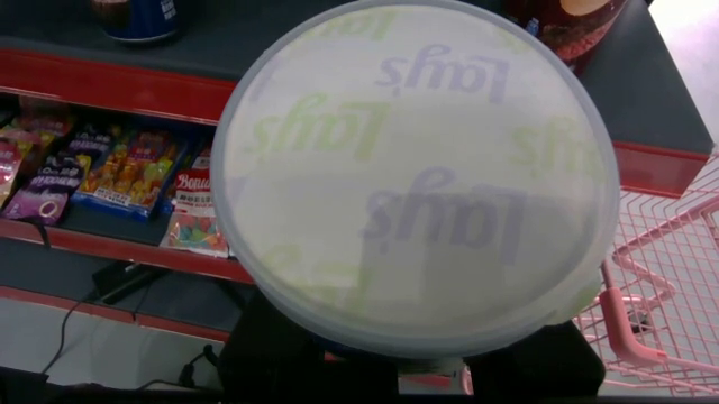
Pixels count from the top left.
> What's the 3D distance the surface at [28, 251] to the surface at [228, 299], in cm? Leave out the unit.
59.4
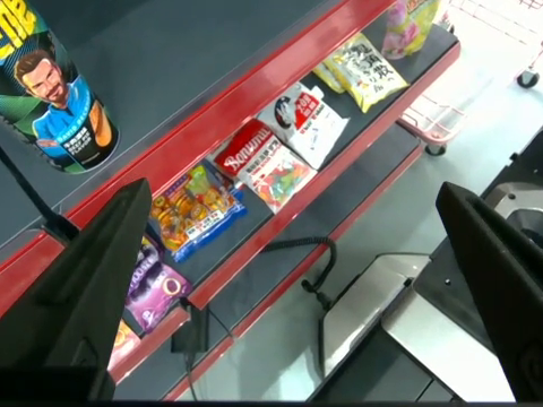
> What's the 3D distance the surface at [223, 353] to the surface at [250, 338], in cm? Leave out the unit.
10.5
